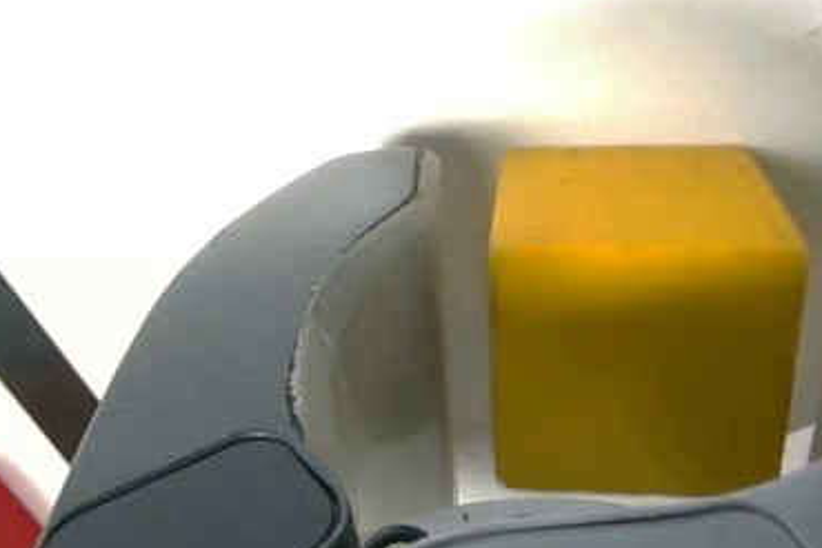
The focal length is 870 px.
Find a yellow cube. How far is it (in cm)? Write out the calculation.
Position in the image: (645, 262)
Edge pixels: (492, 320), (798, 320)
Size in pixels = 798 - 492 = 306 px
Physical size ≈ 3.8 cm
Distance from the camera = focal length * physical size / size in pixels = 870 * 3.8 / 306 = 10.8 cm
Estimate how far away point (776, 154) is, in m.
0.142
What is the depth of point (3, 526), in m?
0.190
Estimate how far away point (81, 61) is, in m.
0.150
